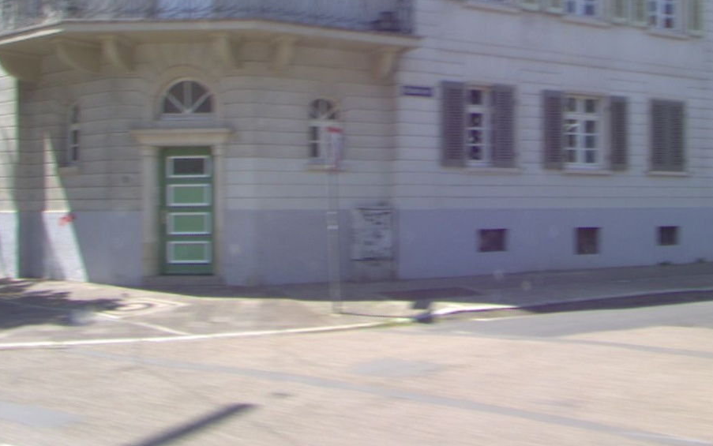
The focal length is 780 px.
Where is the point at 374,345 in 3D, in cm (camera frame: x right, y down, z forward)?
(25, 142, 945)

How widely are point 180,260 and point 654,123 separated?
11.2 metres

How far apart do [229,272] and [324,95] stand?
365 cm

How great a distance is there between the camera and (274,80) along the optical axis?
1459 centimetres

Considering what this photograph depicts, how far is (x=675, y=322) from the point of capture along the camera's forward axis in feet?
33.3

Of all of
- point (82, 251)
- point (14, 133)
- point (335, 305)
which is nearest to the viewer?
point (335, 305)

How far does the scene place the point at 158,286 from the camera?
14.8m

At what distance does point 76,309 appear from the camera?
41.5 feet

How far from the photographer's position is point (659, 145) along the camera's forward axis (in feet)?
59.6

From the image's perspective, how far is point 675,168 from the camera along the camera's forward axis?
59.6 feet

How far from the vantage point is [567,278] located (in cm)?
1573

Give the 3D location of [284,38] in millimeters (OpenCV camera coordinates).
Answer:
(-1212, -3102, 13807)

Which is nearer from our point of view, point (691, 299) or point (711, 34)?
point (691, 299)

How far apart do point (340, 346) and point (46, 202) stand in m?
9.36

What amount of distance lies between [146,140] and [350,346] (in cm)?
715

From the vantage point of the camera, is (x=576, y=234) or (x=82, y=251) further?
(x=576, y=234)

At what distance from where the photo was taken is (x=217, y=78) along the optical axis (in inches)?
577

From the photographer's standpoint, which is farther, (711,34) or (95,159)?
(711,34)

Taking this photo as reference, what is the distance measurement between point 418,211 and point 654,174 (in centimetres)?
649

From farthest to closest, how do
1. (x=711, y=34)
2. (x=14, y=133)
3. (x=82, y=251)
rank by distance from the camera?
(x=711, y=34) > (x=14, y=133) > (x=82, y=251)

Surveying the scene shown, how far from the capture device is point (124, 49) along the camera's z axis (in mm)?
14406

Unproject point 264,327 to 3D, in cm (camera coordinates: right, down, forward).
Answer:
(-125, 141, 1128)

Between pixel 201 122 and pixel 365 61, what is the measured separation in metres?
3.27
